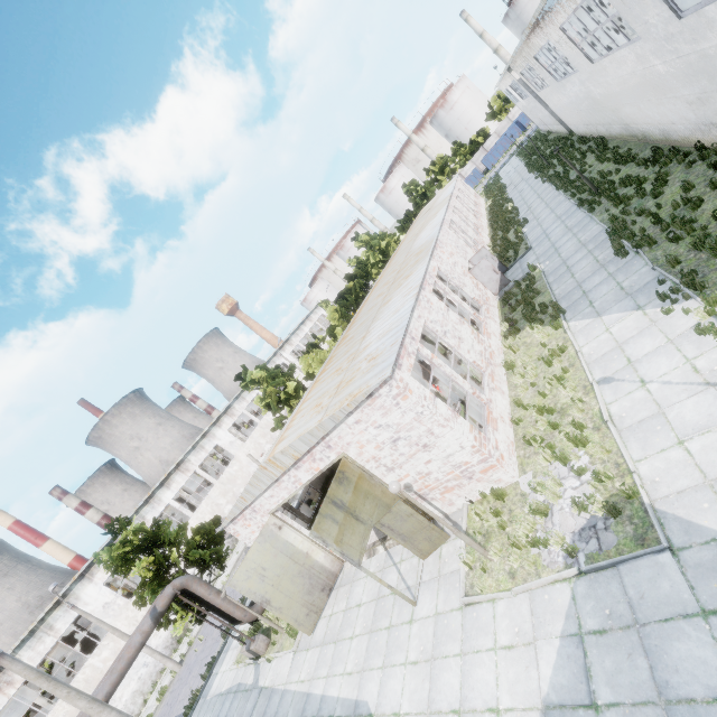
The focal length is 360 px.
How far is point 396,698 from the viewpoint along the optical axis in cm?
900

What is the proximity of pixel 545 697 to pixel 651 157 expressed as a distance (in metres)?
19.9

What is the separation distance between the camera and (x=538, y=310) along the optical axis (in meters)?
15.7

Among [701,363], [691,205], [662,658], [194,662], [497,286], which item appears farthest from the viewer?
[194,662]

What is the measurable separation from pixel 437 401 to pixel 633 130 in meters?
18.8

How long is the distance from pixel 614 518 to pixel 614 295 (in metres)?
8.07

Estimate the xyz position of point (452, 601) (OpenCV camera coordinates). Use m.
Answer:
(2.49, 6.44, 9.52)

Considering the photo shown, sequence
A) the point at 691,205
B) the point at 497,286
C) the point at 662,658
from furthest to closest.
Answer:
the point at 497,286 → the point at 691,205 → the point at 662,658

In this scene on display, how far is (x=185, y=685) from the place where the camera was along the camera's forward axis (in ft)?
73.3

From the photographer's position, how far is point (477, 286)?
20.4 meters

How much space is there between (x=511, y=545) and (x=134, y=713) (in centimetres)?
3373

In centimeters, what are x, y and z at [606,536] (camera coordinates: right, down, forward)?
(508, 363, 733)

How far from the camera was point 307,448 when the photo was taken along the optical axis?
11.7 m

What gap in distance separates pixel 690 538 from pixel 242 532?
1591cm

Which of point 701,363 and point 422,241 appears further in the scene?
point 422,241

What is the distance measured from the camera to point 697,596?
18.5ft

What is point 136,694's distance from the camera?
86.9 feet

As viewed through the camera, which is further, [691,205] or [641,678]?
[691,205]

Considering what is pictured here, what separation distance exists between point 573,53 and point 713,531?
19.6 meters

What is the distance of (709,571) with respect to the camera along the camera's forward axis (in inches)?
225

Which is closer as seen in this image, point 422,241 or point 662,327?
point 662,327

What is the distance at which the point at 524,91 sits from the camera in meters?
32.5

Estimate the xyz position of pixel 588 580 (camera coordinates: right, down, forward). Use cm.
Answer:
(455, 439, 708)
